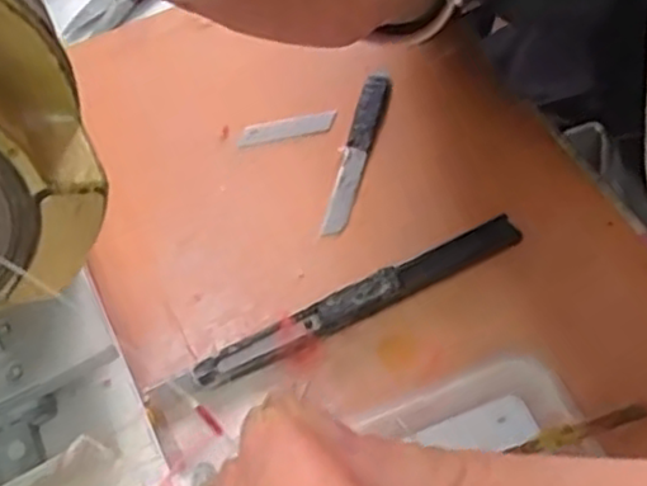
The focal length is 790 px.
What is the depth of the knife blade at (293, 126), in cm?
33.5
